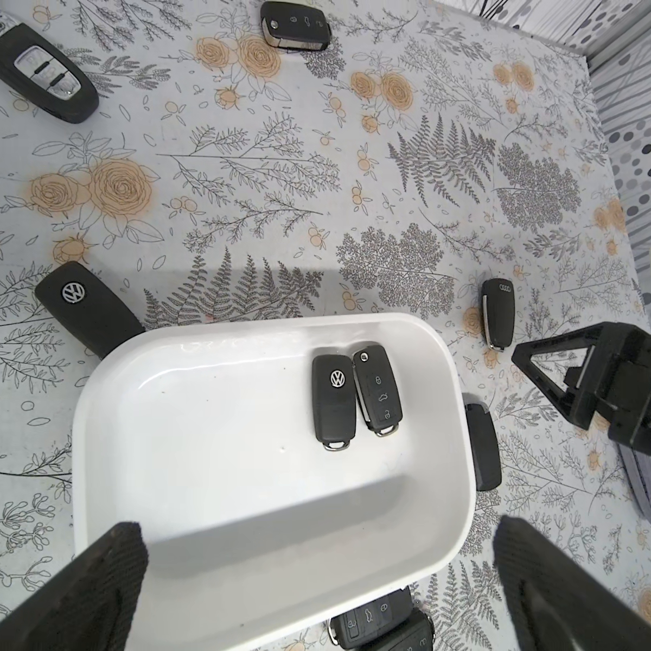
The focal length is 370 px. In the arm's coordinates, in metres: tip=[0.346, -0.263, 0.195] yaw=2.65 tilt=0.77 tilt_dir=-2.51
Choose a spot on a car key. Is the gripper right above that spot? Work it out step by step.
Car key: pixel (374, 374)
Where the gripper would land: (214, 457)
Error right in the picture ≈ 0.123 m
Error up in the picture ≈ 0.057 m
Picture right, in the arm's axes = (cos(yaw), sin(yaw)) = (cos(2.65), sin(2.65)) = (-0.882, 0.472)
Picture up, in the arm's axes = (-sin(yaw), cos(yaw)) = (-0.472, -0.882)
Move = error right × picture right + error up × picture up = 0.123 × (-0.882, 0.472) + 0.057 × (-0.472, -0.882) = (-0.135, 0.008) m
New position = tip + move = (0.346, -0.263) + (-0.135, 0.008) = (0.211, -0.255) m
Length of the move = √((-0.135)² + 0.008²) = 0.135 m
Lined up (within 0.02 m)? 0.135 ≥ 0.02, so no
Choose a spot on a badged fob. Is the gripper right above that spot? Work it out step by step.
Badged fob: pixel (330, 369)
Where the gripper would land: (214, 457)
Error right in the picture ≈ 0.083 m
Error up in the picture ≈ 0.059 m
Picture right, in the arm's axes = (cos(yaw), sin(yaw)) = (cos(2.65), sin(2.65)) = (-0.882, 0.472)
Picture up, in the arm's axes = (-sin(yaw), cos(yaw)) = (-0.472, -0.882)
Move = error right × picture right + error up × picture up = 0.083 × (-0.882, 0.472) + 0.059 × (-0.472, -0.882) = (-0.101, -0.013) m
New position = tip + move = (0.346, -0.263) + (-0.101, -0.013) = (0.245, -0.276) m
Length of the move = √((-0.101)² + (-0.013)²) = 0.102 m
Lined up (within 0.02 m)? 0.102 ≥ 0.02, so no
